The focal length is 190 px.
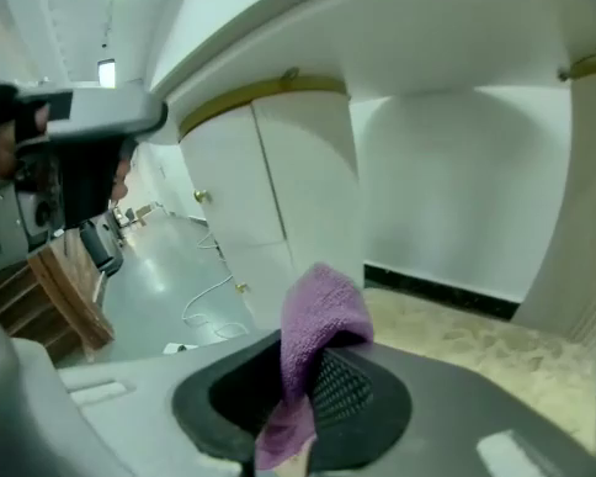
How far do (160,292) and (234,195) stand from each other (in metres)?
1.26

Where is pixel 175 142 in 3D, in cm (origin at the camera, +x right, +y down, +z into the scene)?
(-30.9, -24.4, 38.9)

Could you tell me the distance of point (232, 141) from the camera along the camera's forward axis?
250 mm

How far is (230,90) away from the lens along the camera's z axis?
216 mm

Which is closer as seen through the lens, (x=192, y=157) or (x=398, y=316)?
(x=398, y=316)

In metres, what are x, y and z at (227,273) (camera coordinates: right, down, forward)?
(-0.466, 0.228, 1.168)

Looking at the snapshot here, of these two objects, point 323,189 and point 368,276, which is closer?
point 323,189

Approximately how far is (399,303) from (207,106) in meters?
0.39

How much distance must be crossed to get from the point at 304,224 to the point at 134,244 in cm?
331.6

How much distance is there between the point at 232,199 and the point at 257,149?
0.308 feet

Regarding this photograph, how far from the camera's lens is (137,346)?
0.69 metres

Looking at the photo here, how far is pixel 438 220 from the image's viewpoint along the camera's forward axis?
1.742 ft

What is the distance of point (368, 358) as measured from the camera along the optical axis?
6.9 cm

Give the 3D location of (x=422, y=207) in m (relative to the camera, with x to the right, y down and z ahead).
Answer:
(0.419, -0.103, 0.553)

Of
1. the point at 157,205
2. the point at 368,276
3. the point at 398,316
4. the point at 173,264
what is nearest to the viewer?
the point at 398,316

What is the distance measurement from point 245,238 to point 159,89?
0.871ft

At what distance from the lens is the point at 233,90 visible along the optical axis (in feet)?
0.71

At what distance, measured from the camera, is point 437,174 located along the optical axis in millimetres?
475

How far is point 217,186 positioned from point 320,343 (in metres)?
0.29

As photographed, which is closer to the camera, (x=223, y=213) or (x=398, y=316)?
(x=398, y=316)

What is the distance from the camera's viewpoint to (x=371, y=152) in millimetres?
588

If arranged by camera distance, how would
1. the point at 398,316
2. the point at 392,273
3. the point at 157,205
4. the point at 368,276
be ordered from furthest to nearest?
the point at 157,205 > the point at 368,276 > the point at 392,273 > the point at 398,316

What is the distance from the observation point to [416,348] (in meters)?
0.15
